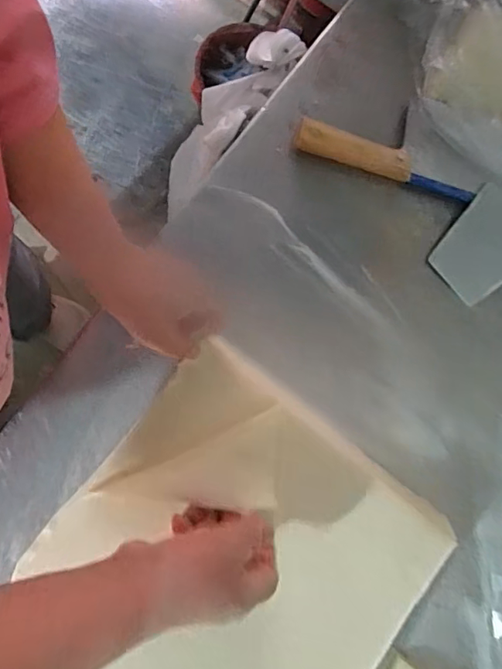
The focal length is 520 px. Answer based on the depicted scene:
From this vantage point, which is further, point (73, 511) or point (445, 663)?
point (445, 663)

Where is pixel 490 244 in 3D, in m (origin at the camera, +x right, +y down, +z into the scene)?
(0.235, -0.099, 0.563)

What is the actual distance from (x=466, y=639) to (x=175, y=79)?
124.8 centimetres

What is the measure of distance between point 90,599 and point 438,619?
331 millimetres

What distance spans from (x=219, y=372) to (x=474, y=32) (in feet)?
1.365

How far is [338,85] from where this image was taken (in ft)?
1.746

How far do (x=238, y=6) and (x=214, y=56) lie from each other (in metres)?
0.383

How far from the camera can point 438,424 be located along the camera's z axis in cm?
53.5

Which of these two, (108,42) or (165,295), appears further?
(108,42)

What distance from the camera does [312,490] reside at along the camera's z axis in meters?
0.478

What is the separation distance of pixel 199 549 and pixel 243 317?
8.00 inches

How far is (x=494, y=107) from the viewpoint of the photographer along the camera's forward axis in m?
0.522

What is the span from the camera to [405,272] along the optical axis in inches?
21.28

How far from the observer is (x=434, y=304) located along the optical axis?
21.57 inches

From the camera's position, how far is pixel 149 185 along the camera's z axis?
51.50 inches

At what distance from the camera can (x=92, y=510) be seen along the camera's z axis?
487 mm

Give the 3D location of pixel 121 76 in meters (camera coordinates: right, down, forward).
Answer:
(-0.353, -0.713, 1.288)

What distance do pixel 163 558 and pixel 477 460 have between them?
1.028 feet

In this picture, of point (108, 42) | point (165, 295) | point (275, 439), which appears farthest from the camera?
point (108, 42)

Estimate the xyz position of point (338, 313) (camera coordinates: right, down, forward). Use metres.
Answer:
(0.079, -0.028, 0.526)

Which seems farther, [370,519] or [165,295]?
[370,519]

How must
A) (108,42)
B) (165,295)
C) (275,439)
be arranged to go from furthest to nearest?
(108,42), (275,439), (165,295)

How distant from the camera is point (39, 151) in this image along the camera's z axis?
1.085 feet
